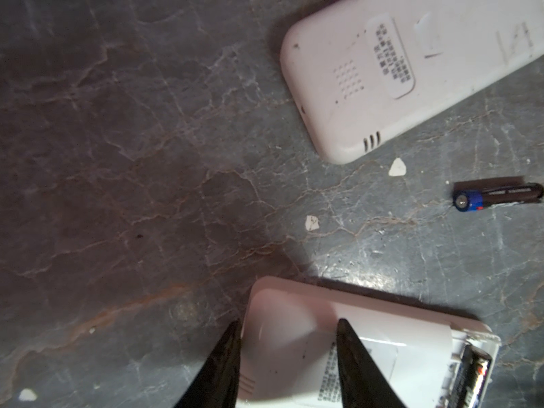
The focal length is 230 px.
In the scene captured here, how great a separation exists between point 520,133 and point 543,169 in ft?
0.078

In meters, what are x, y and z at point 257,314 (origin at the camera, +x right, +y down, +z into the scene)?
(-0.006, 0.042, 0.095)

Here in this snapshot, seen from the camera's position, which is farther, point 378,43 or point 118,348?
point 118,348

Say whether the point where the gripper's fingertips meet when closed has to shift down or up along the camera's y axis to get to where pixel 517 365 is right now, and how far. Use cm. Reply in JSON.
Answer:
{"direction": "down", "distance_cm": 3.7}

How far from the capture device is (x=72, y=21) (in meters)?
0.094

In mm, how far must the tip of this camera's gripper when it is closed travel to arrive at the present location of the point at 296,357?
11

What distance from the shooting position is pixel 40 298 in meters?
0.104

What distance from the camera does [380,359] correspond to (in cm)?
9.7

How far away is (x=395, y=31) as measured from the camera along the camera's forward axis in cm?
8.4

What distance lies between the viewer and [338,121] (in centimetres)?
8.7

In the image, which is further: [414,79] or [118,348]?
[118,348]

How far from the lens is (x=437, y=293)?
0.375ft

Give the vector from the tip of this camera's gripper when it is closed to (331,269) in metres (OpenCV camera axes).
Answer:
(0.023, -0.021, 0.016)

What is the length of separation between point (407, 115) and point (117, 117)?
117mm

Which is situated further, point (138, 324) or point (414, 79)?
point (138, 324)

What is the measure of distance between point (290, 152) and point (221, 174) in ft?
0.104

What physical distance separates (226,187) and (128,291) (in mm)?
61

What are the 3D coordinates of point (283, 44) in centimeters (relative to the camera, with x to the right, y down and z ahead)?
(0.5, -5.7, 8.7)

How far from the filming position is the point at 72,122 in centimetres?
9.7

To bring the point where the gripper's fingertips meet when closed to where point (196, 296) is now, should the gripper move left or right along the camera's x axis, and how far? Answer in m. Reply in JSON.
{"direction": "left", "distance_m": 0.041}

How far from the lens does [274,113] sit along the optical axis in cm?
10.0

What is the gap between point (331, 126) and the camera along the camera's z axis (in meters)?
0.087

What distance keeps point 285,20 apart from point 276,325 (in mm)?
120

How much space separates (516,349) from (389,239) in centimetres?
10.2

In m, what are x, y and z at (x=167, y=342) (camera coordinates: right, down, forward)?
(-0.048, 0.059, 0.110)
